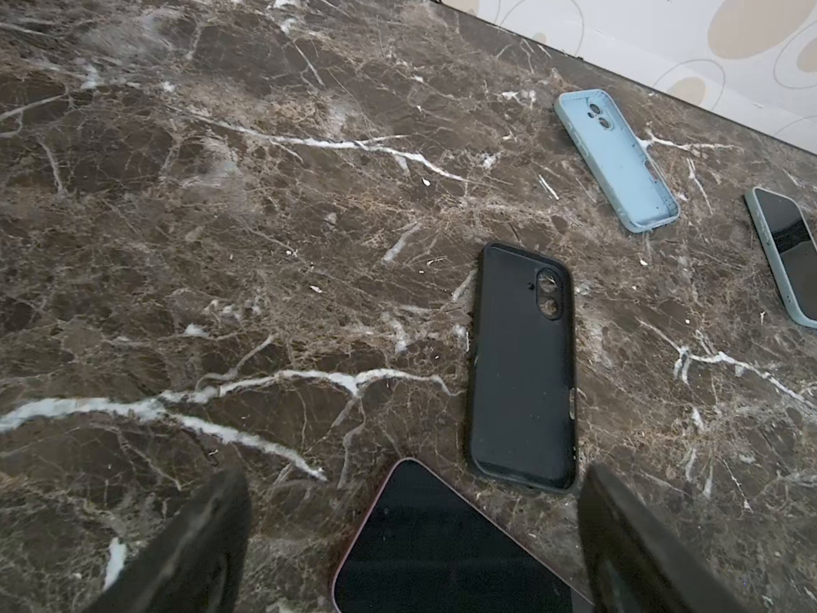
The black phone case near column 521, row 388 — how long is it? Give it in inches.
5.9

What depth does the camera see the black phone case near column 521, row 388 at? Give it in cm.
27.9

